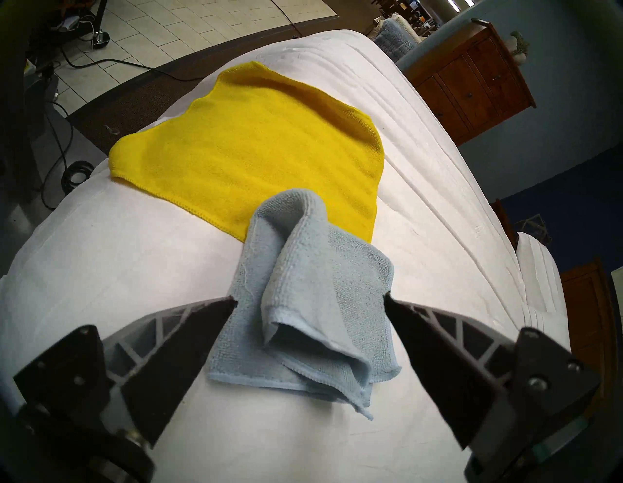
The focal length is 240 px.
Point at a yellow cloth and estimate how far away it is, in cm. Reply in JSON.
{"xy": [267, 133], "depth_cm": 23.8}
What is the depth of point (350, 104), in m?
0.382
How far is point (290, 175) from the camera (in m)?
0.227
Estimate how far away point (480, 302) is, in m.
0.447
